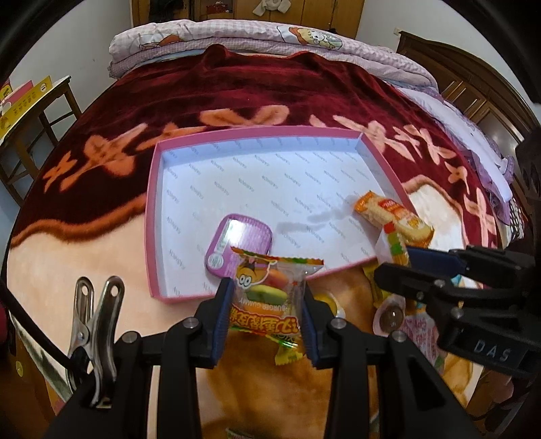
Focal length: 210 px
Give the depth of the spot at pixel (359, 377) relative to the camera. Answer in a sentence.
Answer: The depth of the spot at pixel (359, 377) is 0.047 meters.
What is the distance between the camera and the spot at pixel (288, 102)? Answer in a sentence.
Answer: Measured from the camera, the spot at pixel (288, 102) is 0.352 meters away.
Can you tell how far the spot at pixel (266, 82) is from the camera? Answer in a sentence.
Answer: The z-distance from the camera to the spot at pixel (266, 82) is 0.405 meters.
